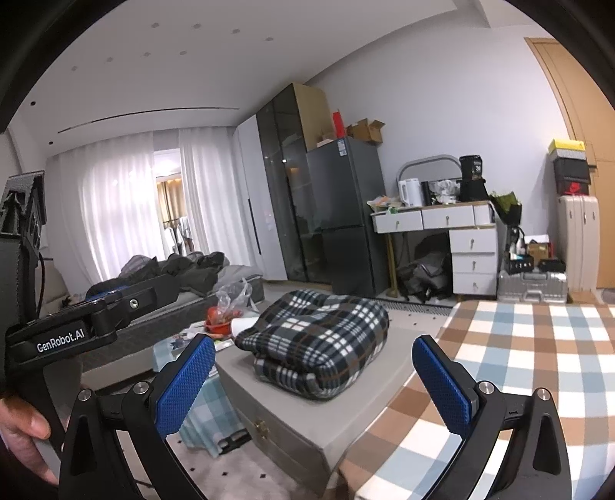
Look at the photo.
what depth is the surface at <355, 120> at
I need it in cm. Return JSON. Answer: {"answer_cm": 208.1}
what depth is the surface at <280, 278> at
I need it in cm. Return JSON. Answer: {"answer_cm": 295.9}
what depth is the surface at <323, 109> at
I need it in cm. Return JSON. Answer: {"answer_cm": 219.9}
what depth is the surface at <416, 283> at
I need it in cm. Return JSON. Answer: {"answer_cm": 172.9}
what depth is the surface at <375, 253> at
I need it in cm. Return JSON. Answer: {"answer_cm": 192.1}
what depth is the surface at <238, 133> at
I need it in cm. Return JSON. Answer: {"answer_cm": 277.2}
